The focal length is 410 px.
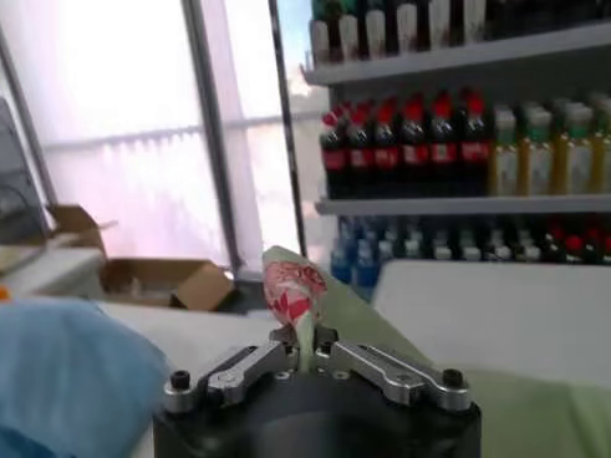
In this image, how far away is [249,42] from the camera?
1.67 metres

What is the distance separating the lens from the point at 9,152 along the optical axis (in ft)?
7.20

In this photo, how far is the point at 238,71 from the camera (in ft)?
5.73

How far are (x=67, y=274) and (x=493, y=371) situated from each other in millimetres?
749

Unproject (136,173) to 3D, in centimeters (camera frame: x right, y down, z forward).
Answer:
(-87.7, -28.6, 206.5)

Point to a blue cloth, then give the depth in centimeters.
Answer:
(29, 372), 33.5 centimeters

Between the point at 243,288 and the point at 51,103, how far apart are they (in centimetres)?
138.7

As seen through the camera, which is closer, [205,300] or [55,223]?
[205,300]

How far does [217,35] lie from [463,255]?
1.33 m

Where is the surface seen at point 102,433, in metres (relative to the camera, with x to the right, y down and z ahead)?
(-0.178, 0.180, 0.345)

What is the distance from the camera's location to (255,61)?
5.573ft

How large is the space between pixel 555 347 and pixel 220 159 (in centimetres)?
168.4

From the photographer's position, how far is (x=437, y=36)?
3.228 feet

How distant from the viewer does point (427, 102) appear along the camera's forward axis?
4.194 feet

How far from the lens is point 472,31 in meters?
0.96

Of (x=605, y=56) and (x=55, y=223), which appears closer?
(x=605, y=56)

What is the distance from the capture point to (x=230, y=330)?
1.676 ft
